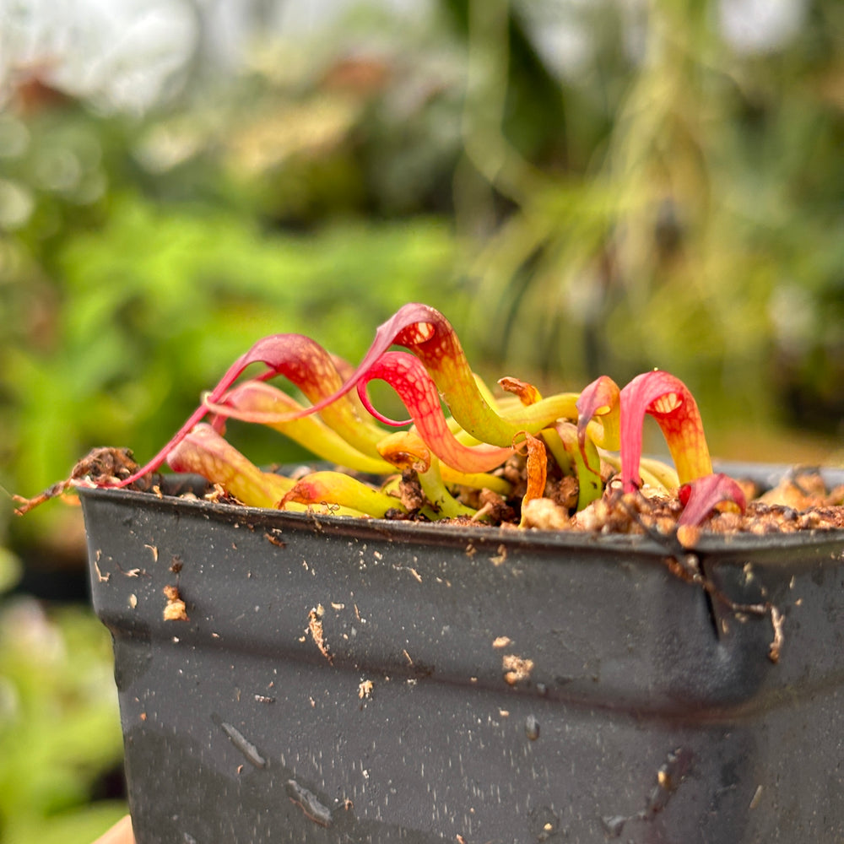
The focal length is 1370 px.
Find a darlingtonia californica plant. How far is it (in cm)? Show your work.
Pixel: (439, 440)
Endpoints: (18, 501), (738, 486)
Apparent size = √((738 - 18)² + (501 - 486)²) = 720 px
Actual size ≈ 9.5 cm
Depth = focal length · actual size / apparent size = 1370 · 9.5 / 720 = 18.1 cm
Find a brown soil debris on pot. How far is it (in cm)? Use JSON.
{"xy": [319, 631], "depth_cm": 16.8}
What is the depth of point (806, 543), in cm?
14.9
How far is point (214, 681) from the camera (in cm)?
17.9
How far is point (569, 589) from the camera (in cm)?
15.1
